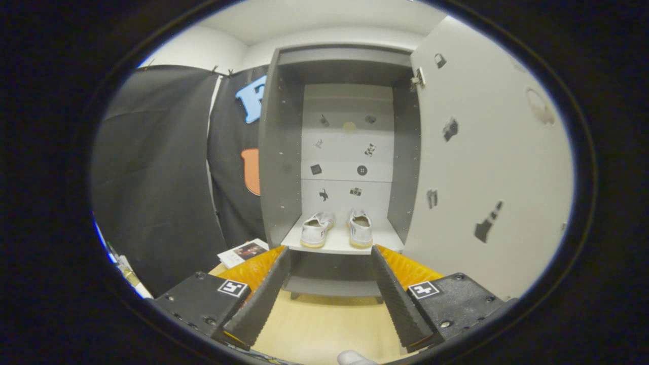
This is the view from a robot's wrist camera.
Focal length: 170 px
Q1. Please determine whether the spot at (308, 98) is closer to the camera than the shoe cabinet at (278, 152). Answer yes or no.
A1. No.

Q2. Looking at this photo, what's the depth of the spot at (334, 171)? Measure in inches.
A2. About 24.4 inches.

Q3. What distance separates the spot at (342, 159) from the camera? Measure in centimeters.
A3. About 60.9 centimeters.

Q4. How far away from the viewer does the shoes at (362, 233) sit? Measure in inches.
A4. About 16.7 inches.

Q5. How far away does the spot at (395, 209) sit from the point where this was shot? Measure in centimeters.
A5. About 54.1 centimeters.

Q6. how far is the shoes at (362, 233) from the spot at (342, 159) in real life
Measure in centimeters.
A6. About 32.4 centimeters.

